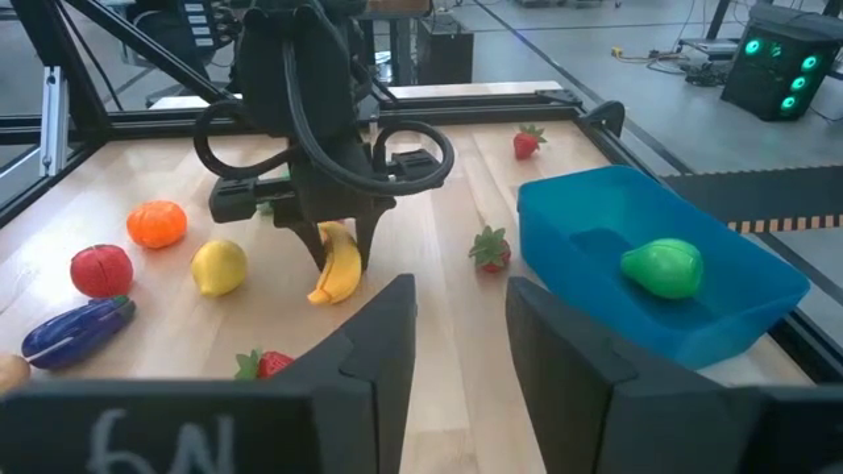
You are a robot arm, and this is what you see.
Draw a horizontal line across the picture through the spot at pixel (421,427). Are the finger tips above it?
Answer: yes
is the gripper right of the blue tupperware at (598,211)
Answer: no
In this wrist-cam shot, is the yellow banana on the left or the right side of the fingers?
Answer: left
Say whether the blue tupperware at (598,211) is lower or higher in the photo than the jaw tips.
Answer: higher
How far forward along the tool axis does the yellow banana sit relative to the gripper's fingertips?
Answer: about 22.0 cm
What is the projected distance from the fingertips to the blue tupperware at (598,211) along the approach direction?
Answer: about 31.5 cm
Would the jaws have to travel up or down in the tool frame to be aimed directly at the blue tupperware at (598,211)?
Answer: down
